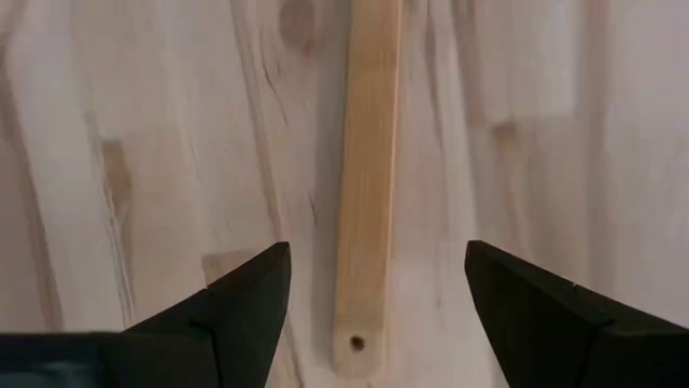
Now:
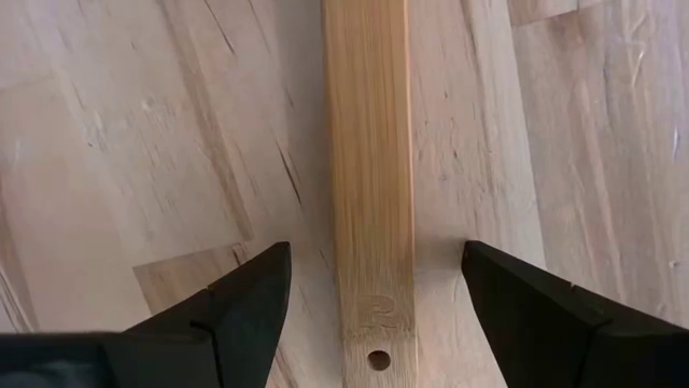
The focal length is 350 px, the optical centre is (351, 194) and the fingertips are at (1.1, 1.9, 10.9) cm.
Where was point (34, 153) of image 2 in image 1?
[157, 177]
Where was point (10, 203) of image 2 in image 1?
[136, 207]
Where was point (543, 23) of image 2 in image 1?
[488, 128]
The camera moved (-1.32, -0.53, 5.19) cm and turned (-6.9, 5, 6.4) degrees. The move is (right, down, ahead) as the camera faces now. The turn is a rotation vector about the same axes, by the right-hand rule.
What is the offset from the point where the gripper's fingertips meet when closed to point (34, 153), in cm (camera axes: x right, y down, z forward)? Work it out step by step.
Match in image 1: (157, 177)
Lens distortion: small
With the camera's turn undone = (157, 177) rotated by (6.9, -5, -6.4) degrees = (110, 157)
Parallax in x = 110 − 34 = 76 px
Pixels from centre = 110 − 351 = -241 px
Depth = (focal length × move right − pixels from centre × move ahead) ÷ parallax = (350 × (-1.32) − (-241) × 5.19) ÷ 76 = (-462 − (-1250.79)) ÷ 76 = 788.79 ÷ 76 = 10.4 cm
Right of the camera ≈ -9.6 cm
Down from the camera ≈ -1.2 cm
From the fingertips = (right, down, depth) − fingertips = (-9.6, -1.2, 10.4) − (1.1, 1.9, 10.9) = (-10.7, -3.1, -0.5) cm
Would closing now pinch that exact spot? no
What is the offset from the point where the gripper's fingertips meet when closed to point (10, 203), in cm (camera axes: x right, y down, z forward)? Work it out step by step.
Match in image 1: (136, 207)
Lens distortion: small
With the camera's turn undone = (136, 207) rotated by (6.9, -5, -6.4) degrees = (92, 191)
Parallax in x = 92 − 10 = 82 px
Pixels from centre = 92 − 351 = -259 px
Depth = (focal length × move right − pixels from centre × move ahead) ÷ parallax = (350 × (-1.32) − (-259) × 5.19) ÷ 82 = (-462 − (-1344.21)) ÷ 82 = 882.21 ÷ 82 = 10.8 cm
Right of the camera ≈ -10.7 cm
Down from the camera ≈ 0.3 cm
From the fingertips = (right, down, depth) − fingertips = (-10.7, 0.3, 10.8) − (1.1, 1.9, 10.9) = (-11.8, -1.6, -0.1) cm
Would closing now pinch that exact spot? no
